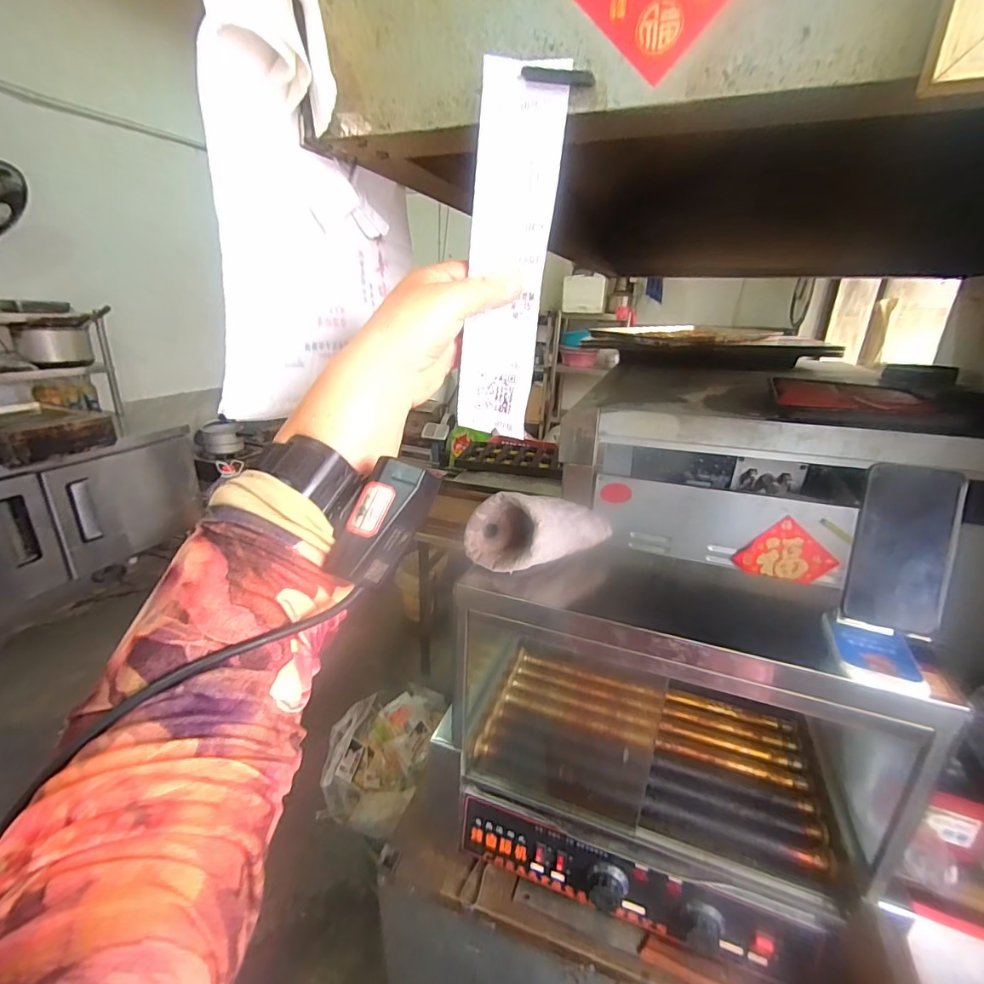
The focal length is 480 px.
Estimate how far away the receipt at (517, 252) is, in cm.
32.5
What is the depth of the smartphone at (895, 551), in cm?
46.2
